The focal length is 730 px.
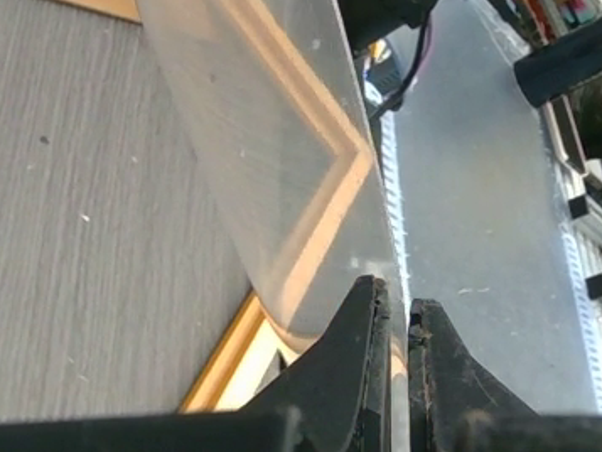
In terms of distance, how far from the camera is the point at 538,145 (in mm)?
894

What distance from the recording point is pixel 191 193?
423 mm

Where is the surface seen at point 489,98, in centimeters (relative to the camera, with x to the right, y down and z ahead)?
(21.9, -14.8, 82.1)

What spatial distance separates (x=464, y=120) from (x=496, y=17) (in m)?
0.281

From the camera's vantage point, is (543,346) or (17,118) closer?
(17,118)

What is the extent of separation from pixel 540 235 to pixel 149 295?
1.770ft

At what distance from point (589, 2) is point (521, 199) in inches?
33.78

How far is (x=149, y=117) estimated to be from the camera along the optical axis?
422mm

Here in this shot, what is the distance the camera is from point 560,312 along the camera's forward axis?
2.489 ft

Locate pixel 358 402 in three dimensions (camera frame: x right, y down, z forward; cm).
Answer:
(0.7, 2.1, 8.9)

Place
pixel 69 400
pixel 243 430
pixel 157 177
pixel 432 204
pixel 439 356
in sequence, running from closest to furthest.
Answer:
pixel 243 430, pixel 439 356, pixel 69 400, pixel 157 177, pixel 432 204

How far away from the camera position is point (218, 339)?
400 mm

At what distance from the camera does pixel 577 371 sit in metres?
0.733

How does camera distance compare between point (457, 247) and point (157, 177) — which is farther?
point (457, 247)

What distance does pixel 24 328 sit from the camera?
1.071 feet

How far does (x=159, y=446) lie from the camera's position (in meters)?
0.035

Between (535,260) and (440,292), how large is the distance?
22.1 cm
